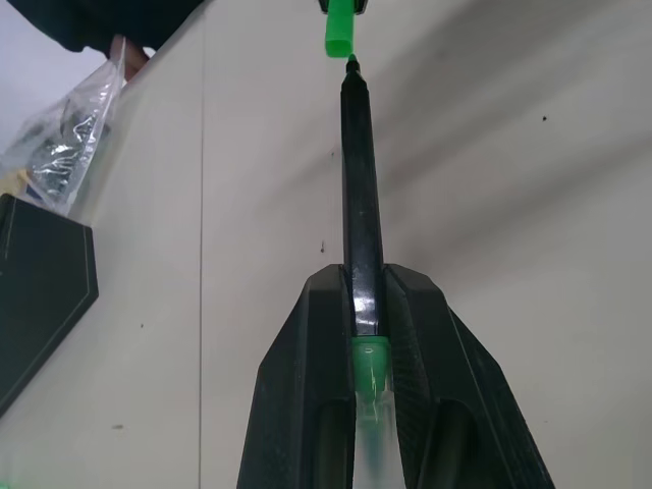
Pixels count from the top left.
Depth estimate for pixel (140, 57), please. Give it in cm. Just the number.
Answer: 63.2
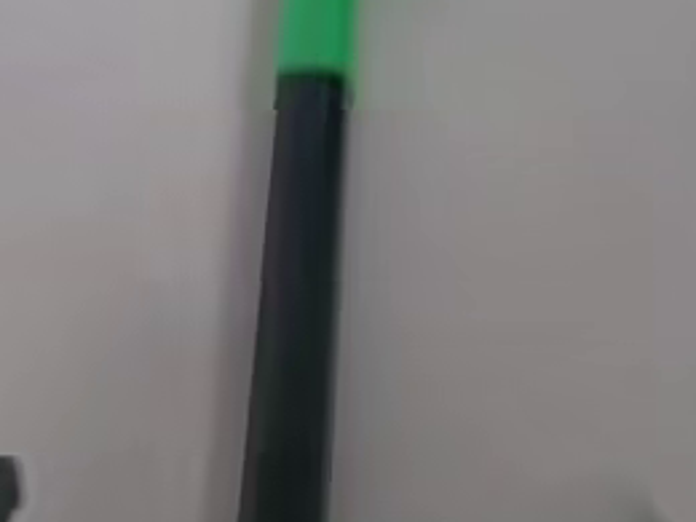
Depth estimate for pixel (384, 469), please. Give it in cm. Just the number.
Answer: 12.3
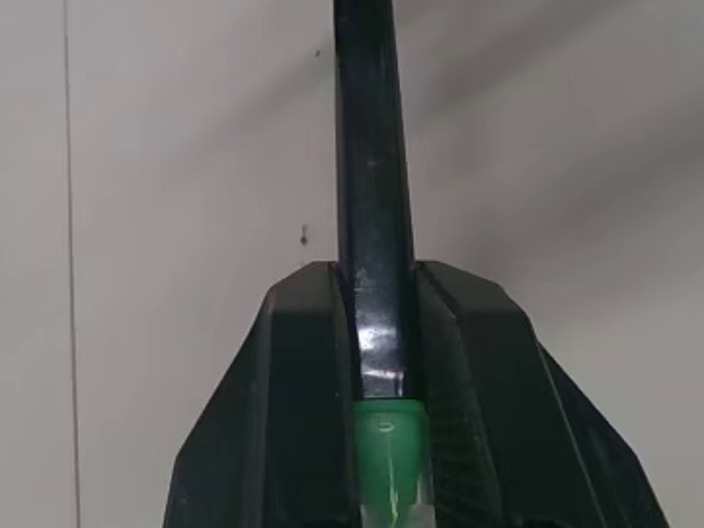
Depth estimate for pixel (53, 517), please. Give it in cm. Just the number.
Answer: 24.9
